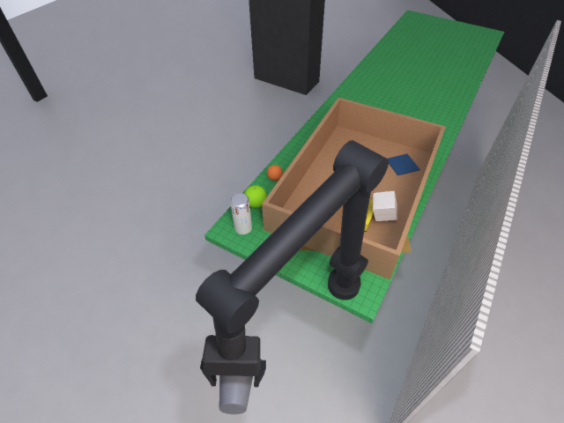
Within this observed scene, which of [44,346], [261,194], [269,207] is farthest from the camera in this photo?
[44,346]

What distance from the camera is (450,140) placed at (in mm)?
1462

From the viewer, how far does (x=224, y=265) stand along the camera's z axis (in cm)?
220.3

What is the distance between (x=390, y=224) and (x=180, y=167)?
1902 millimetres

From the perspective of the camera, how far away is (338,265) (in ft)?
3.106

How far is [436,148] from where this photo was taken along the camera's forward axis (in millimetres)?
1249

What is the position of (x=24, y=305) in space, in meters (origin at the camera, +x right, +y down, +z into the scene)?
(-1.348, 0.491, 2.057)

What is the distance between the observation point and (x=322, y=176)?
1.334 m

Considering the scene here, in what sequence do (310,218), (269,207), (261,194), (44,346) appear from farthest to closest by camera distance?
(44,346)
(261,194)
(269,207)
(310,218)

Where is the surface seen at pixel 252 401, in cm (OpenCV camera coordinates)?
(-13.2, 85.2, 173.3)

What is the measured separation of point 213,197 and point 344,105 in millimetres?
1335

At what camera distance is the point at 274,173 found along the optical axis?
1.285 metres

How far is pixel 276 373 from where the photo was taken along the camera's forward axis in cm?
181.1

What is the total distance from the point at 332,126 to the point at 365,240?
60.4 centimetres

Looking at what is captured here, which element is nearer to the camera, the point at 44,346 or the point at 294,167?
the point at 294,167

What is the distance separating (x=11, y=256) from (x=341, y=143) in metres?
2.024

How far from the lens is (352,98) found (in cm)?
165.1

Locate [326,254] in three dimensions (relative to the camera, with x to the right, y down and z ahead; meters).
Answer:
(0.130, 0.125, 1.122)

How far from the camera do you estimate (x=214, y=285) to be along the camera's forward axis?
58.2cm

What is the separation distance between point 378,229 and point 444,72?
1041 mm

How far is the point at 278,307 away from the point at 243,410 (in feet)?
4.145

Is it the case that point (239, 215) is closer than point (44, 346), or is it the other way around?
point (239, 215)
